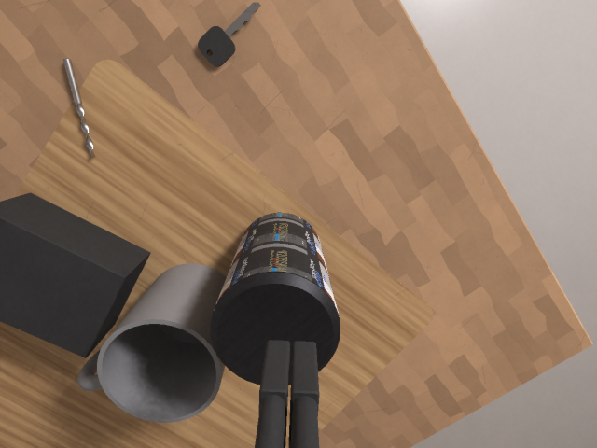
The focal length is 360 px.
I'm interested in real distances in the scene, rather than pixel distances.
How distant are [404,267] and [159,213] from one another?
0.672 ft

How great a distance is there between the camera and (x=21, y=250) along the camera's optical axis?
9.45 inches

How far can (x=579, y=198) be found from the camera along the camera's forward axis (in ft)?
3.886

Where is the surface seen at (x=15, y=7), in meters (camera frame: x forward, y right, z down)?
(0.243, -0.190, -0.145)

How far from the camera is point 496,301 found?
12.42 inches

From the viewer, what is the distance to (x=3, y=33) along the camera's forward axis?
24.7 cm

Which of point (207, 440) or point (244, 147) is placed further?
point (207, 440)

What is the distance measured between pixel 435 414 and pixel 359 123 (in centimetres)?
28.4

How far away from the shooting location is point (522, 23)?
3.389ft

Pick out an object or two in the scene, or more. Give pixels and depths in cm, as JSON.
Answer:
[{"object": "can", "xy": [274, 297], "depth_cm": 17.3}, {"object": "key", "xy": [223, 39], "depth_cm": 24.8}, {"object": "mug", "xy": [162, 354], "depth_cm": 29.0}, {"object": "box", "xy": [62, 273], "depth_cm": 24.6}]

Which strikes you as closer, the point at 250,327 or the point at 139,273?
the point at 250,327

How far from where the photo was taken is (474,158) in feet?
0.917

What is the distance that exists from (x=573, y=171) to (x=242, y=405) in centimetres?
128.7

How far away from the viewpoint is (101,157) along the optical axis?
0.271 m

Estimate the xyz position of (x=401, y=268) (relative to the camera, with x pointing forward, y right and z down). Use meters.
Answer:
(0.304, 0.087, 0.037)

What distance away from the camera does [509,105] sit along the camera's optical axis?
1.096 meters

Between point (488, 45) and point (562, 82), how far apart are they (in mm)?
259

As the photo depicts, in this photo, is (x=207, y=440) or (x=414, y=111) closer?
(x=414, y=111)
